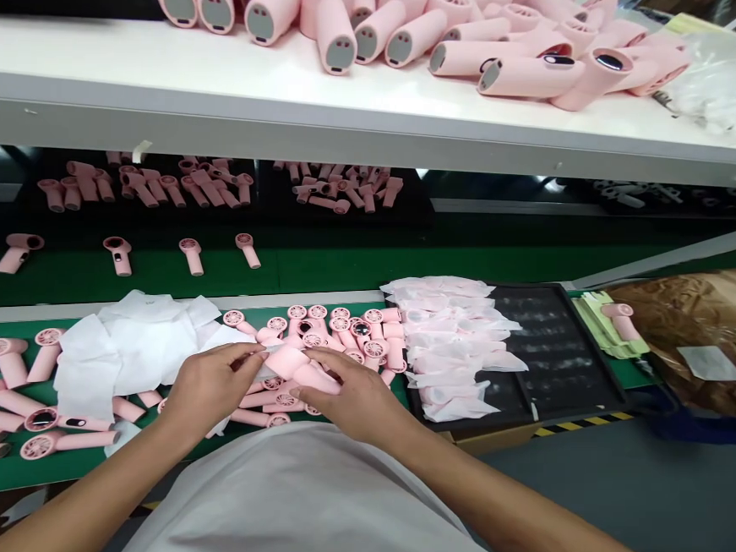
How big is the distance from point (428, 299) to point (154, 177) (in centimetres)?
81.0

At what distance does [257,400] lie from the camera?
0.467 meters

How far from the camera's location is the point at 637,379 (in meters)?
0.880

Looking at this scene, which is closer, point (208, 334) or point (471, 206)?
point (208, 334)

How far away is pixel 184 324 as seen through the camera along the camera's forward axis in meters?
0.449

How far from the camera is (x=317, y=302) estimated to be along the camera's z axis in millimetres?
615

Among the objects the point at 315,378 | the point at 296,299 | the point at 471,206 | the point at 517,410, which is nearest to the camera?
the point at 315,378

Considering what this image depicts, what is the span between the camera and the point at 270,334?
496 millimetres

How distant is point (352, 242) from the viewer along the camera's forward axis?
2.479 feet

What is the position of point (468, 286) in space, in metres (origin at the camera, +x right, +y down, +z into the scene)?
(0.255, 0.038, 0.757)

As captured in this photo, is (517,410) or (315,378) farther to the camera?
(517,410)

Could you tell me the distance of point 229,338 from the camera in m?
0.455

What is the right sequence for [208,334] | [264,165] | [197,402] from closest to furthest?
[197,402] < [208,334] < [264,165]

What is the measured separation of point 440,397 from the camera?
57.6cm

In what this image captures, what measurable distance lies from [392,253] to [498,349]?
409 millimetres

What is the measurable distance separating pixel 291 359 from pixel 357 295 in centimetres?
40.0

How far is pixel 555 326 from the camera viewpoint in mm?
865

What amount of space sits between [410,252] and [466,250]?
7.48 inches

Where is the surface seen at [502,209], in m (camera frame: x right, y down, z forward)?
(0.467, -0.316, 1.069)

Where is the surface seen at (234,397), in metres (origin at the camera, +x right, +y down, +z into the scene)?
(-0.130, 0.157, 0.235)

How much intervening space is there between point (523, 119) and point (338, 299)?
0.509m

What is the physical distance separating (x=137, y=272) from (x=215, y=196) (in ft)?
1.063

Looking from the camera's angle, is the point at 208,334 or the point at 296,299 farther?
the point at 296,299
